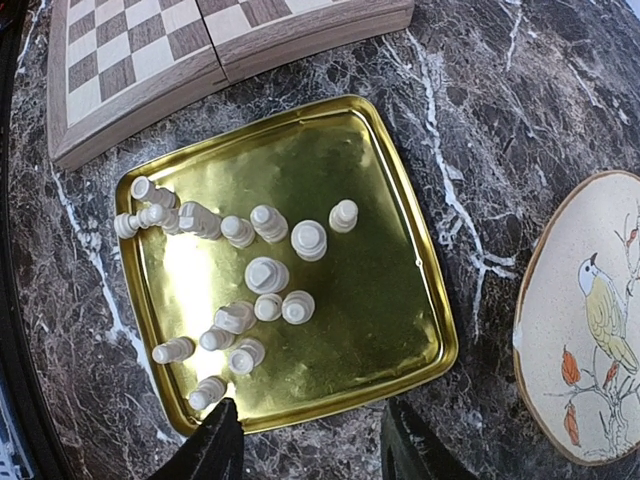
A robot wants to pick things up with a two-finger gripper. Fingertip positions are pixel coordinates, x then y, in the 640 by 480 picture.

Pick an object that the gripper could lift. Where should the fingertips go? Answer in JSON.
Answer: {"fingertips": [[174, 390], [249, 393]]}

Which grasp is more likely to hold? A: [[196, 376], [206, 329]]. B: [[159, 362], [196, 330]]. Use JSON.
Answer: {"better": "B", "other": "slips"}

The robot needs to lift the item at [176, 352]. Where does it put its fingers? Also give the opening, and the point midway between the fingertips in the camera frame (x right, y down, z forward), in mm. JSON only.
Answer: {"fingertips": [[169, 320], [190, 375]], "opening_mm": 35, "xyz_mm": [-78, 64, 186]}

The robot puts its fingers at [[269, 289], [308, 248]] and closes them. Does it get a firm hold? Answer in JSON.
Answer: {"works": false, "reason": "finger_hits_object"}

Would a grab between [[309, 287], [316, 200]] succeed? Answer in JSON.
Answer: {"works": true}

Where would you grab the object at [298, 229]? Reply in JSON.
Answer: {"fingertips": [[277, 257], [343, 230]]}

